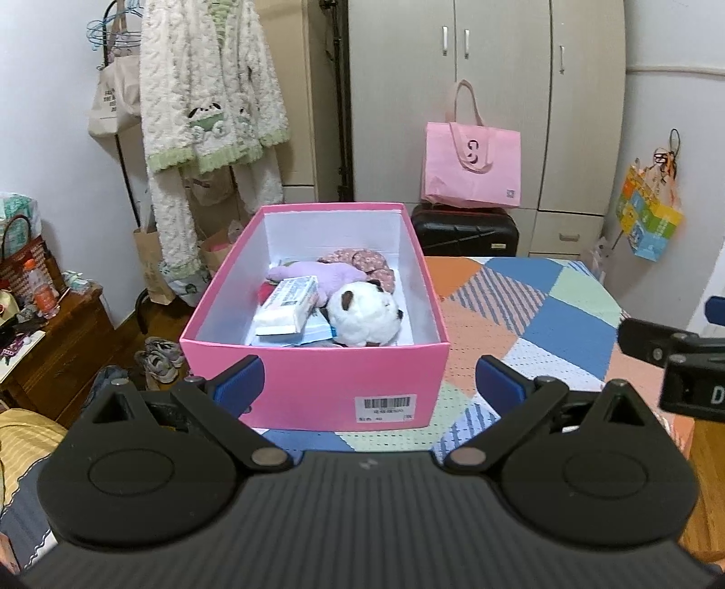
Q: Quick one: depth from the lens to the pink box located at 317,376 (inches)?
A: 9.4
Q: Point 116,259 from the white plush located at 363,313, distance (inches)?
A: 52.8
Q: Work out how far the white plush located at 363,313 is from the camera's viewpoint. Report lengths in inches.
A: 13.2
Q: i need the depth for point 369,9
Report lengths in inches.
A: 32.6
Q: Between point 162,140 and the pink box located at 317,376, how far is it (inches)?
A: 30.0
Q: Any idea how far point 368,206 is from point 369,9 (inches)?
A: 33.3
